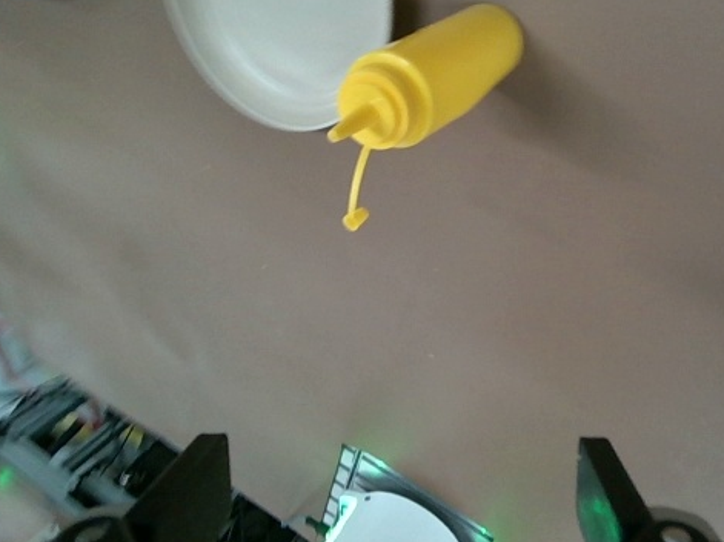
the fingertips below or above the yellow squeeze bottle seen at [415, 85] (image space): Below
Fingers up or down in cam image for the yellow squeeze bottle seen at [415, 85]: Up
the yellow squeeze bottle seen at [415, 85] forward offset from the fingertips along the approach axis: 10.8cm
